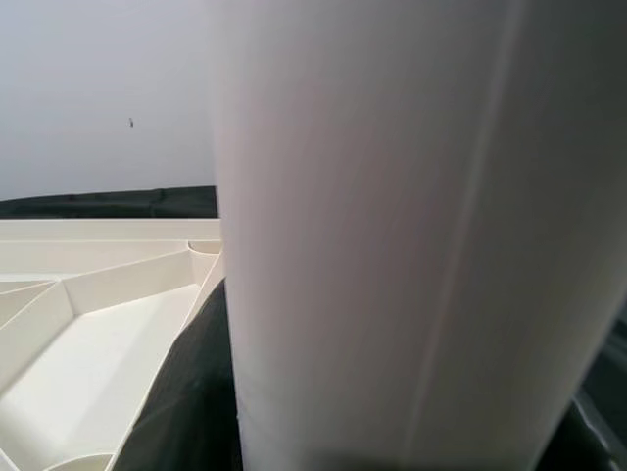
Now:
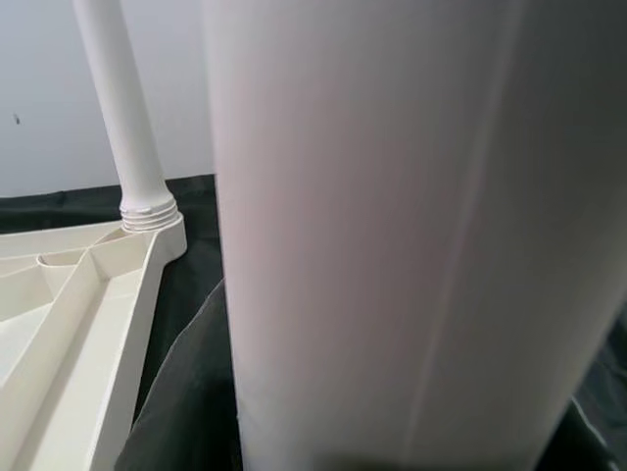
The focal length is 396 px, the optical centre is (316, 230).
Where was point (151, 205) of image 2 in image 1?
hidden
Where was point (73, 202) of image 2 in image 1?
[202, 196]
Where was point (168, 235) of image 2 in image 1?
hidden
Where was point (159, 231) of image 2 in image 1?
hidden
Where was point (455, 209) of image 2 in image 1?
moved
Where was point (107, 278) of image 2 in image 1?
hidden
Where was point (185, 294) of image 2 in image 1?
hidden
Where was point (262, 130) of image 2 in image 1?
moved
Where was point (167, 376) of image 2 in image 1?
on the gripper
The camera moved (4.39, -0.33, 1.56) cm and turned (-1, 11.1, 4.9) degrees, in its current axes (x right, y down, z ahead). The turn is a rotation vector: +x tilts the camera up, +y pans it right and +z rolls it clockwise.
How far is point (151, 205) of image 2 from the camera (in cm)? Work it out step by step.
In image 1: hidden, so can't triangulate
Depth by eye ≈ 36.7 cm
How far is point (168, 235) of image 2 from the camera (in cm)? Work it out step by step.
In image 1: hidden, so can't triangulate
Depth by eye ≈ 36.6 cm
